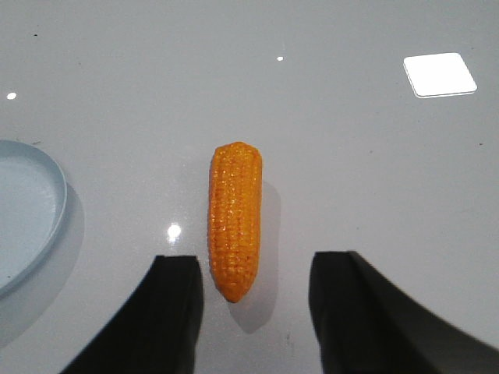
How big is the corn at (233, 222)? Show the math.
Physical size ≈ 13.4 cm
Endpoints: (231, 301), (237, 142)
Size in the image = sqrt((237 - 231)^2 + (301 - 142)^2) = 159 px
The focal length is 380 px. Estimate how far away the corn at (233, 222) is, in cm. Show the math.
Distance = focal length * physical size / size in the image = 380 * 13.4 / 159 = 32.0 cm
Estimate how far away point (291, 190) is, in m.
0.351
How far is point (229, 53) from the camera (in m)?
0.482
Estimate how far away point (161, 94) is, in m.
0.449
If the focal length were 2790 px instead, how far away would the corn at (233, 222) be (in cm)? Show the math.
Distance = focal length * physical size / size in the image = 2790 * 13.4 / 159 = 235.1 cm
